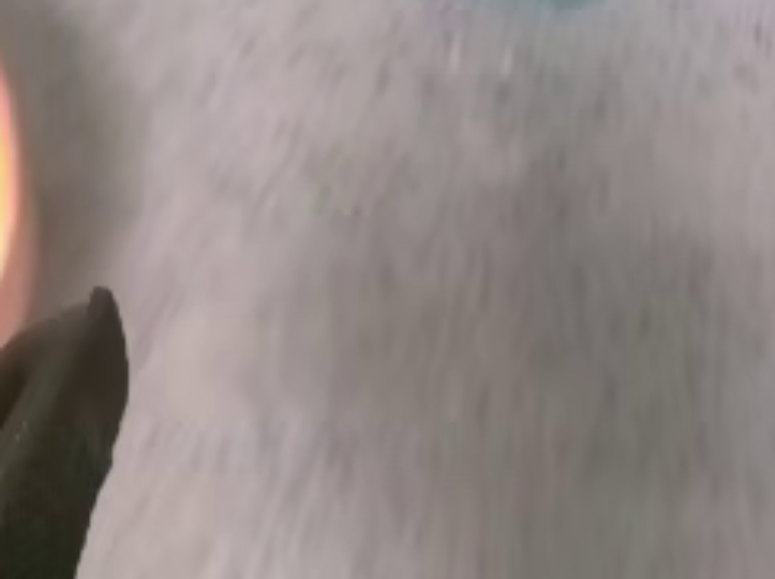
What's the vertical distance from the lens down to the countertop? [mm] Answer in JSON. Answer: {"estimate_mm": 272}
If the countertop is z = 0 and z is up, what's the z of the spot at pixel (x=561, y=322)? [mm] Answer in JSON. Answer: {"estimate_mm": 0}
